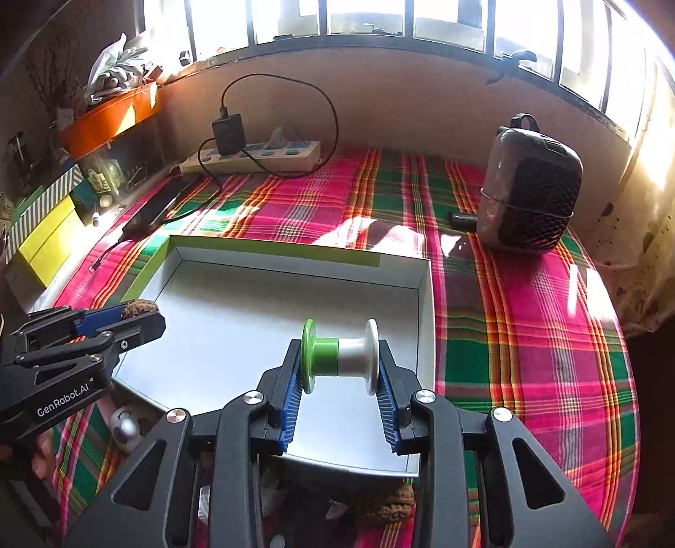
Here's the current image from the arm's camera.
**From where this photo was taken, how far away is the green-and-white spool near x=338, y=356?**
101 mm

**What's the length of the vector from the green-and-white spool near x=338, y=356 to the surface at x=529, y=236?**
238 mm

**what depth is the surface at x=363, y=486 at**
118 mm

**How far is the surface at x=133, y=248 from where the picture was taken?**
267 mm

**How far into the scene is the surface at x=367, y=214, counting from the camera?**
282 mm

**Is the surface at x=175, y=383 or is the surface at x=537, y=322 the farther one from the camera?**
The surface at x=537, y=322

